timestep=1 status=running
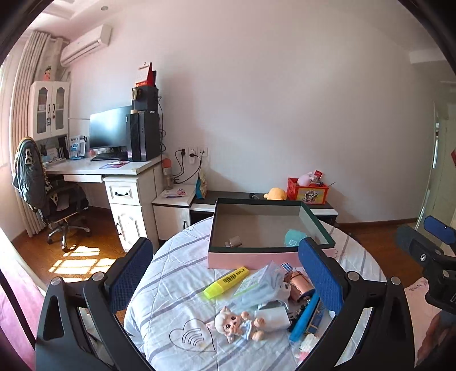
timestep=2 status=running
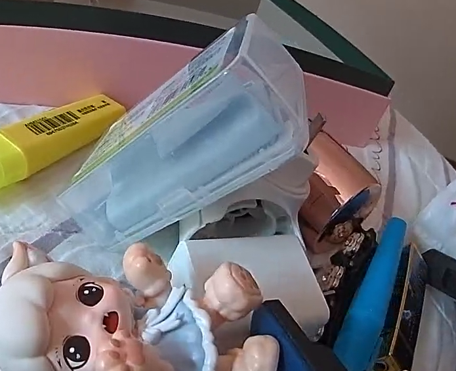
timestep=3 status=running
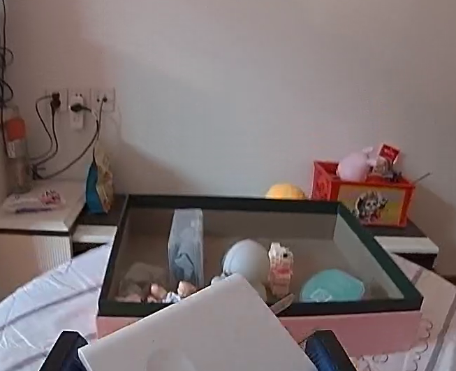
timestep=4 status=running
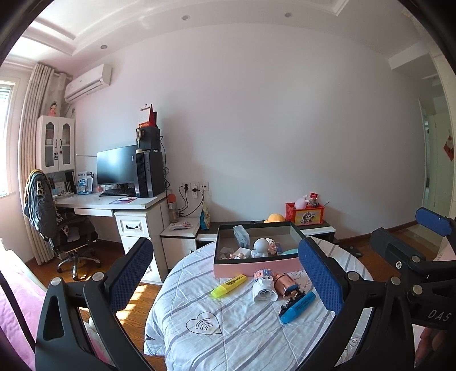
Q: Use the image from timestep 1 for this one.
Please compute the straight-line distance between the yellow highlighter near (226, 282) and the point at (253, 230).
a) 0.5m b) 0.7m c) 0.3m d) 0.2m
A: d) 0.2m
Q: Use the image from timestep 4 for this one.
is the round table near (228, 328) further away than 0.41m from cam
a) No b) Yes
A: a) No
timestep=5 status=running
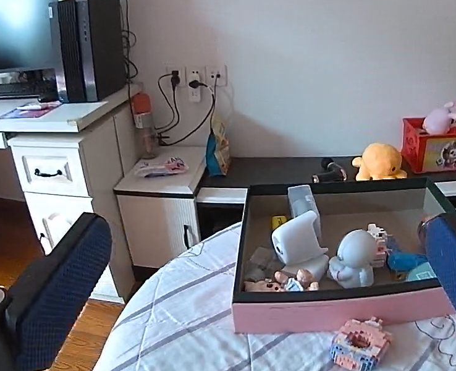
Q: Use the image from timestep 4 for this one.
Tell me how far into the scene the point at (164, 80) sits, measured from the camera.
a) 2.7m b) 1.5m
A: b) 1.5m
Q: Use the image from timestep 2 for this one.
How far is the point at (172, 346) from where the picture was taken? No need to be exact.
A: 0.1m
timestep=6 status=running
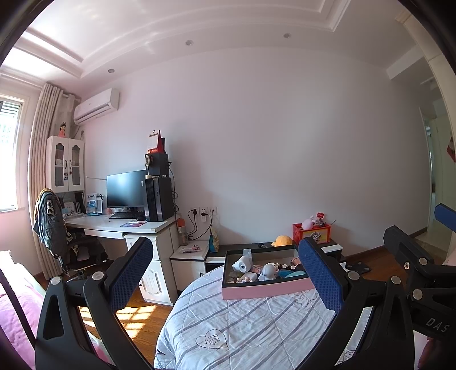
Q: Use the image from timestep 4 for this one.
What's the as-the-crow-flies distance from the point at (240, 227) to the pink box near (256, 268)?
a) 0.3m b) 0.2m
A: b) 0.2m
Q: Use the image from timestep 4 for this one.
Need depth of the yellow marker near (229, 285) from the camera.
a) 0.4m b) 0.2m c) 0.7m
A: a) 0.4m
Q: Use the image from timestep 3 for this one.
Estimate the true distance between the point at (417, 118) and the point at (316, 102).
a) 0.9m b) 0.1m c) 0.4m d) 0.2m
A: c) 0.4m
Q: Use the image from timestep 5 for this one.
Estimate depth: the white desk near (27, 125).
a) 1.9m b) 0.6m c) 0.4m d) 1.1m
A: d) 1.1m
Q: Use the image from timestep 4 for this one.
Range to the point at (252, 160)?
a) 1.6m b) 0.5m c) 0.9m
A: a) 1.6m
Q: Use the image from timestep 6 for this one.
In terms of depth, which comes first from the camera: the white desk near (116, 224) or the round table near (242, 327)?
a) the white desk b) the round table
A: b) the round table
